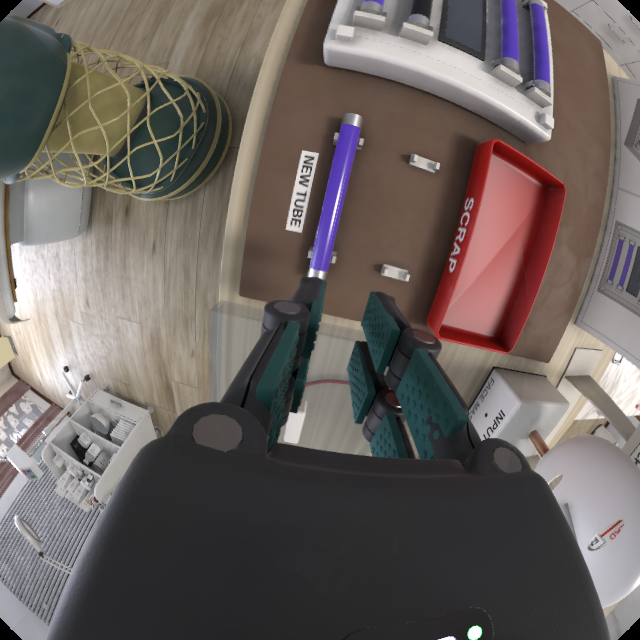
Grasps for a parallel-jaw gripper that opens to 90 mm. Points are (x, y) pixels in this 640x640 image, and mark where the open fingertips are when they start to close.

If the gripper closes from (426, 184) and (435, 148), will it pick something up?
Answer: Yes

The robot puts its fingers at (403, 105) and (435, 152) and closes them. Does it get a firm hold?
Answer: No

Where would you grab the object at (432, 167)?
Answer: [[397, 168], [446, 159]]

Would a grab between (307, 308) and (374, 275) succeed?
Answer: No

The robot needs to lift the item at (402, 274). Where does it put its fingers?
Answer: [[381, 244], [406, 298]]

